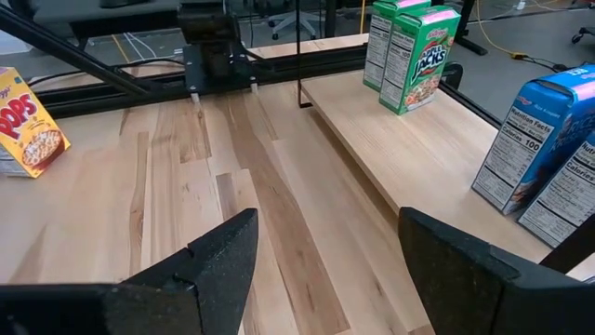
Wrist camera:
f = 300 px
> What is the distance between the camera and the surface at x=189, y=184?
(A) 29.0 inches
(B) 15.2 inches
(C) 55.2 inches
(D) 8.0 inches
B
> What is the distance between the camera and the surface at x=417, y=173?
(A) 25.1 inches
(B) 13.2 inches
B
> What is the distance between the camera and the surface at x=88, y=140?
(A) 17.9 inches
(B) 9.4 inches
A
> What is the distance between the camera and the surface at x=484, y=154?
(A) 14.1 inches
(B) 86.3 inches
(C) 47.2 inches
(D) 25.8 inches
A
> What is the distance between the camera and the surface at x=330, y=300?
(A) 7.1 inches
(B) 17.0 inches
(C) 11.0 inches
C
